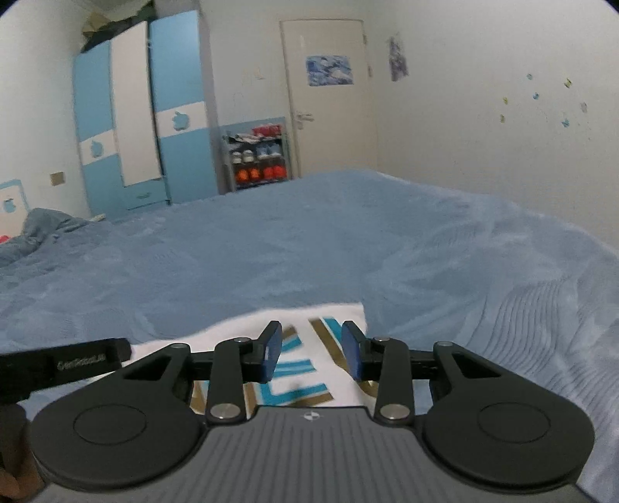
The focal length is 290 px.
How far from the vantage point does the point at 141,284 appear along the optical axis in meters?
0.436

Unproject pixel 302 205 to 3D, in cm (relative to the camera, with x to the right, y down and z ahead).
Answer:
(-2.9, -15.1, 73.3)

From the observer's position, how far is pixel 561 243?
0.294 m

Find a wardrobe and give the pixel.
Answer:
[147, 112]

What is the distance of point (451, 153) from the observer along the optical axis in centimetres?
150.7

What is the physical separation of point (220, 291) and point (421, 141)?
188.8 centimetres

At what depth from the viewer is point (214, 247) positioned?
550 mm

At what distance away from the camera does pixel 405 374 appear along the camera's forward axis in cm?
7.4

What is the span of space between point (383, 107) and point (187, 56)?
5.359 feet

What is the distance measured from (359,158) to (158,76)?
5.921 feet

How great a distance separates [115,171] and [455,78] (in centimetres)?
233.9

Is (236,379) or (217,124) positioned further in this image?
(217,124)

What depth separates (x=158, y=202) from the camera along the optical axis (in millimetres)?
1836

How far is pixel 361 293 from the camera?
1.013ft

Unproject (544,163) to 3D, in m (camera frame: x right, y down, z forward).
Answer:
(0.948, -0.414, 0.855)

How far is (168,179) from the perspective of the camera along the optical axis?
5.911 feet

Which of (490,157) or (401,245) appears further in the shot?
(490,157)

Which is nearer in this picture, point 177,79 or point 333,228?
point 333,228
